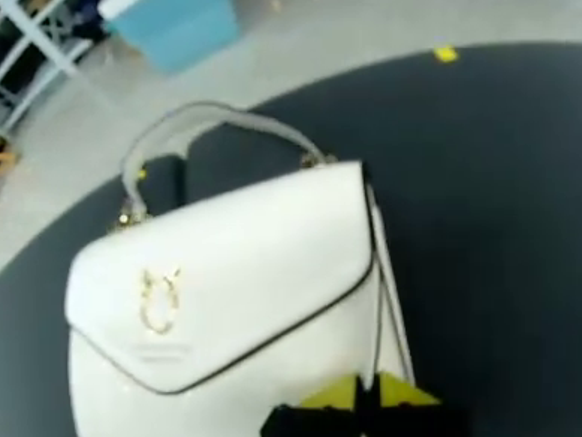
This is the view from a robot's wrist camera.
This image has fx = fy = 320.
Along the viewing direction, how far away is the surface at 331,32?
1.394 metres

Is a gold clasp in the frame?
Yes

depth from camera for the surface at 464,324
0.149 metres

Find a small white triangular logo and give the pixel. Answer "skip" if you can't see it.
skip

